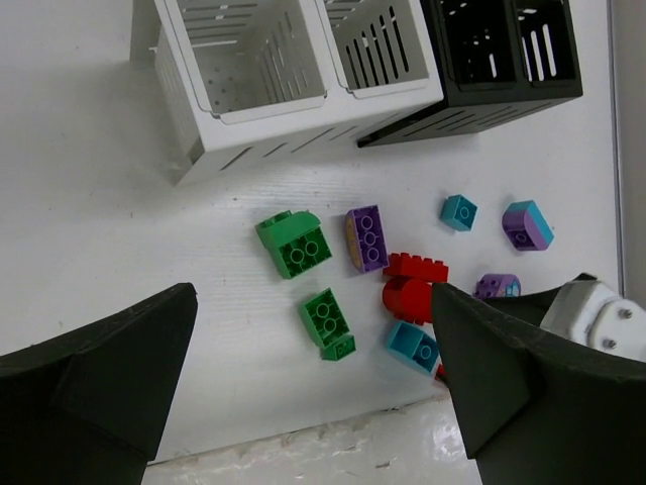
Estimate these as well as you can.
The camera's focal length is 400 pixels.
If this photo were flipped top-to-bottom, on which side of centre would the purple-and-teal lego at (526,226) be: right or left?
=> right
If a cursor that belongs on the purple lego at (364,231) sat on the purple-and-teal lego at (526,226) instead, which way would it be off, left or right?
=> right
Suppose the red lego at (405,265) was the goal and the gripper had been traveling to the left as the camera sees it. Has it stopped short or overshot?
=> overshot
